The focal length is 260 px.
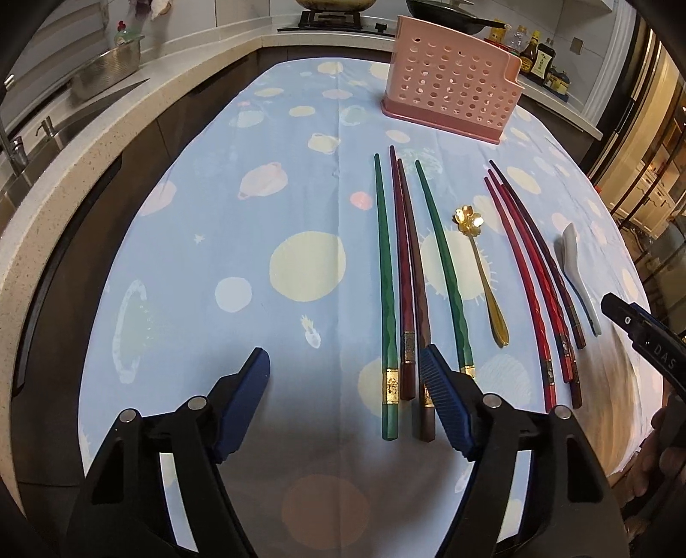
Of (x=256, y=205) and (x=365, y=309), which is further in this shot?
(x=256, y=205)

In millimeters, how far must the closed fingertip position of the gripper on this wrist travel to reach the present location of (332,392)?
26

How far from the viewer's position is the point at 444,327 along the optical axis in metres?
0.16

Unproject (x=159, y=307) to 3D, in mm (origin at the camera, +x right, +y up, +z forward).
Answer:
(-123, -19, 144)

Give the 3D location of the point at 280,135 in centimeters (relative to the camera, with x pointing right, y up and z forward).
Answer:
(-6.8, 15.4, 24.9)

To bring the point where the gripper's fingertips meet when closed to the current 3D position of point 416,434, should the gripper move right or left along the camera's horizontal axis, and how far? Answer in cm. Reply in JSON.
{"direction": "right", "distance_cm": 4.0}

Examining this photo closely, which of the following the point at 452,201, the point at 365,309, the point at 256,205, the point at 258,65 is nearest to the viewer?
the point at 365,309

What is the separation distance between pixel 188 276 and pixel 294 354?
0.09 m

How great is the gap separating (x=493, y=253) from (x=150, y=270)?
0.885 ft

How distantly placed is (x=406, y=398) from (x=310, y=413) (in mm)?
52

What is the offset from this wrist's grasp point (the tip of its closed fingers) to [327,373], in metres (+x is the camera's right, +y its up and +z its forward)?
(-0.008, -0.016, 0.006)

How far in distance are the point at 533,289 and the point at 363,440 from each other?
16.9 cm

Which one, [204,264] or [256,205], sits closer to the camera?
[204,264]

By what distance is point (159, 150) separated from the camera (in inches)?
11.75

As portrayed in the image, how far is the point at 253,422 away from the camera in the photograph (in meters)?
0.12

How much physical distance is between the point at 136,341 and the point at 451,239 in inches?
9.47

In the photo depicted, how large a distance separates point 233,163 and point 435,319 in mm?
222

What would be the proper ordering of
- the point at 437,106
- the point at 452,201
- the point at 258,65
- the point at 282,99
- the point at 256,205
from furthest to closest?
the point at 258,65, the point at 282,99, the point at 437,106, the point at 452,201, the point at 256,205

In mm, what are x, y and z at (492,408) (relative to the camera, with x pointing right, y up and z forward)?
(47, -41, 67)

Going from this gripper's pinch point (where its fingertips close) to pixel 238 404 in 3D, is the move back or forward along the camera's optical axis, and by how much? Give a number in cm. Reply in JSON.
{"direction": "back", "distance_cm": 5.0}

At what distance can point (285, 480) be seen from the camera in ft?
0.34

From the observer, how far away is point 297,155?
0.23 metres

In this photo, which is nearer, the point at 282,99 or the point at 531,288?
the point at 531,288

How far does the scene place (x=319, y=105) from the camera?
296mm

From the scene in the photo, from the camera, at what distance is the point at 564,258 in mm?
194

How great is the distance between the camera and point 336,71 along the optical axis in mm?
384

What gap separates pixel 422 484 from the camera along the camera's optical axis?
0.11 m
